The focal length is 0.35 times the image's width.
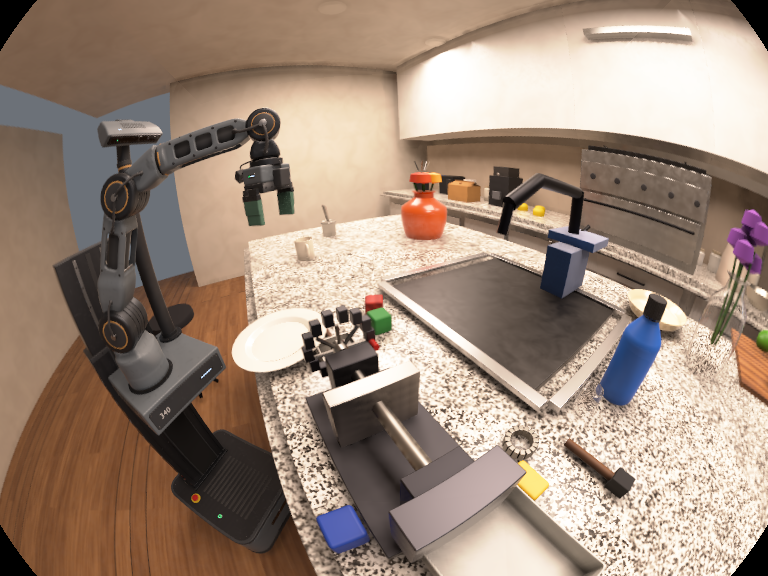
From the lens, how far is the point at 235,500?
741mm

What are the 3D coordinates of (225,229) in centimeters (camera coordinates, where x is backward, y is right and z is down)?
(-326.2, -219.0, -80.8)

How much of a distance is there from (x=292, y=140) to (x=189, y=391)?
3.635m

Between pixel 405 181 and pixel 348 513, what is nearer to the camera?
pixel 348 513

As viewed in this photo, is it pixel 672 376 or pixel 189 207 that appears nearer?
pixel 672 376

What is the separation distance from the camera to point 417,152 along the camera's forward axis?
4.214m

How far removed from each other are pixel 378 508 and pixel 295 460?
0.161 metres

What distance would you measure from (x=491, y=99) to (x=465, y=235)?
1841 millimetres

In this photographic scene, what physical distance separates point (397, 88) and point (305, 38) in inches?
76.75

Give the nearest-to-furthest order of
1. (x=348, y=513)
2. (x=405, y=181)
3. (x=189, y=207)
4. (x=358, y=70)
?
(x=348, y=513) < (x=189, y=207) < (x=358, y=70) < (x=405, y=181)

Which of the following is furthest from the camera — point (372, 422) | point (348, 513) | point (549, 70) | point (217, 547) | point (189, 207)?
point (189, 207)

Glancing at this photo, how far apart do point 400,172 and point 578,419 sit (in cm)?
440.6

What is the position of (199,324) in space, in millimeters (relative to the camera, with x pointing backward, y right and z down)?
(-2424, -1969, 390)

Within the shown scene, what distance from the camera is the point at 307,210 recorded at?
3751mm

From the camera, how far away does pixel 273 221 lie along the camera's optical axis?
356.8 centimetres

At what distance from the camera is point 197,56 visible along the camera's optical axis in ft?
5.611

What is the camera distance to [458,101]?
2531mm

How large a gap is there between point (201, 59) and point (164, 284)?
3460mm

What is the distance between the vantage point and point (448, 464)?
24.5cm

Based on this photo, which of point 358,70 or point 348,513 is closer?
point 348,513

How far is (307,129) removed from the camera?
327.6 centimetres

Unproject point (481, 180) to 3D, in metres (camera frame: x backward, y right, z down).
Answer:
(-3.263, 1.295, -1.428)

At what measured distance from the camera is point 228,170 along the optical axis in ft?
9.795
